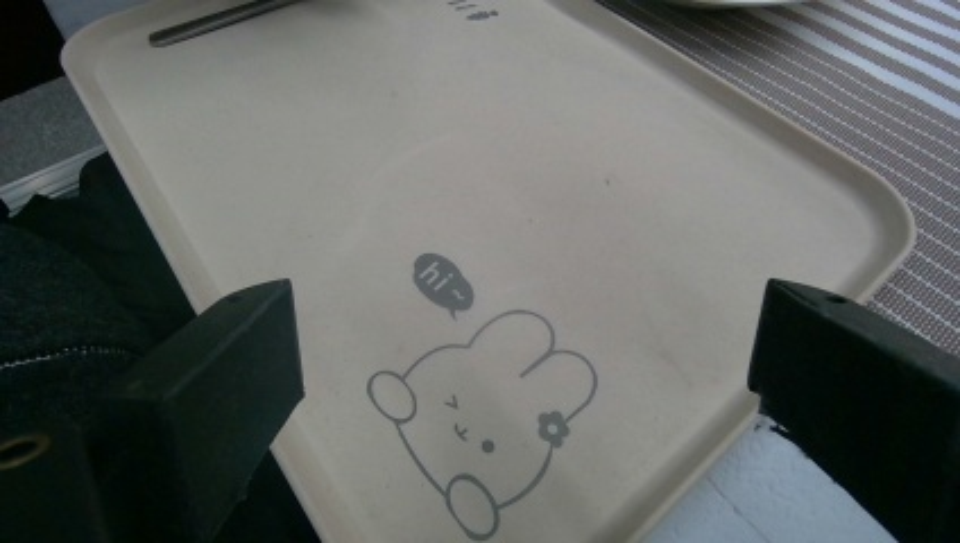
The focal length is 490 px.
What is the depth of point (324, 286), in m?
0.205
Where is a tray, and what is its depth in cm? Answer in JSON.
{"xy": [528, 204], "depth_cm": 22.7}
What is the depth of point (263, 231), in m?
0.220
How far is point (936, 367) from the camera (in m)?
0.065
